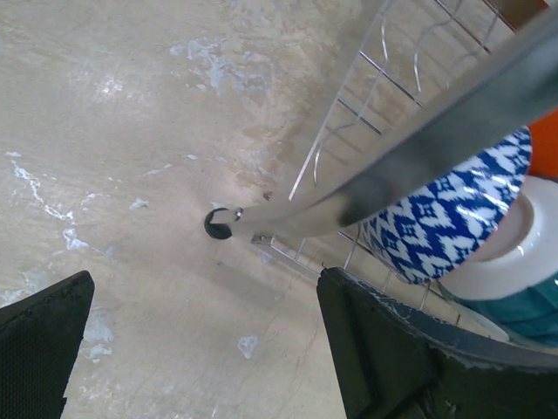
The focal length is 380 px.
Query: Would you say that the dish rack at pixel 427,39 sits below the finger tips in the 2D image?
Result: No.
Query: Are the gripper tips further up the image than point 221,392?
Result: Yes.
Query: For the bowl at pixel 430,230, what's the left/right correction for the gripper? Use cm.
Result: 11.2 centimeters right.
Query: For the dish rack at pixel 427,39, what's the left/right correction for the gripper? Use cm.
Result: 19.4 centimeters right.
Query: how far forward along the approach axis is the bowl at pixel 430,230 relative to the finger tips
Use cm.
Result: 4.3 centimeters along the approach axis.
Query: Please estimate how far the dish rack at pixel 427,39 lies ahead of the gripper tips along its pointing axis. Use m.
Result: Something like 0.276 meters.
